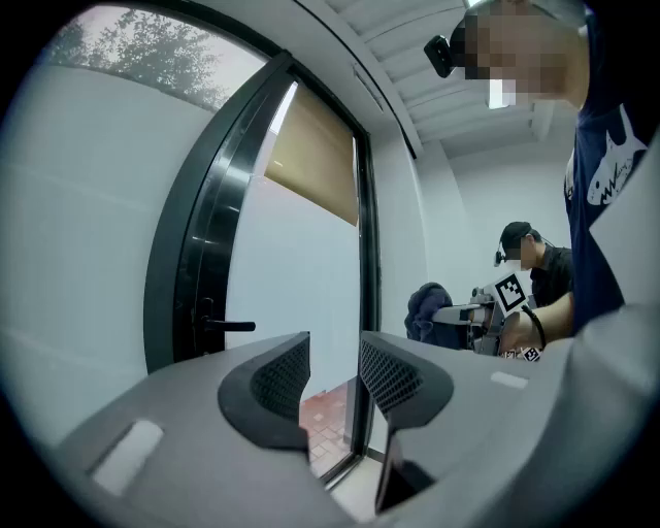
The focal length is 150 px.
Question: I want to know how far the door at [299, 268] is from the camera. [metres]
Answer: 0.560

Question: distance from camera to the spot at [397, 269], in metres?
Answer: 0.900

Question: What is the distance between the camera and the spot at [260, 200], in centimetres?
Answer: 46.2

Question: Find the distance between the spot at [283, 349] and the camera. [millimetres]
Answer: 85

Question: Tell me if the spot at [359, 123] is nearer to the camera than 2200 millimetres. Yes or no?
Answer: Yes.

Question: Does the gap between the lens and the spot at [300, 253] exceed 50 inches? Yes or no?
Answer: No.

